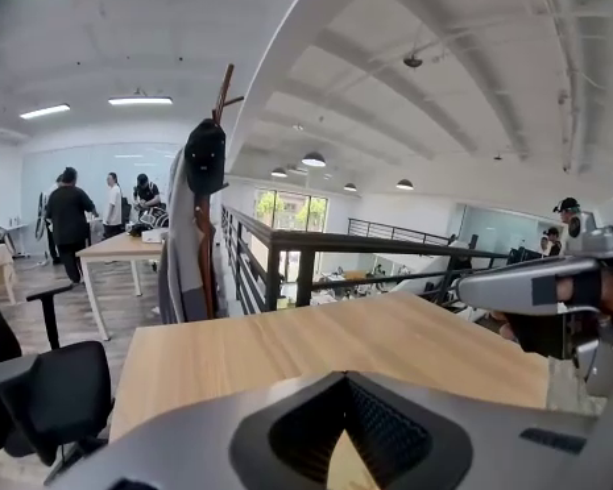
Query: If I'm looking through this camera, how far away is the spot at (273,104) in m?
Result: roughly 4.17 metres
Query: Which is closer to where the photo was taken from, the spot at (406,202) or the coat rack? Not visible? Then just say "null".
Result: the coat rack
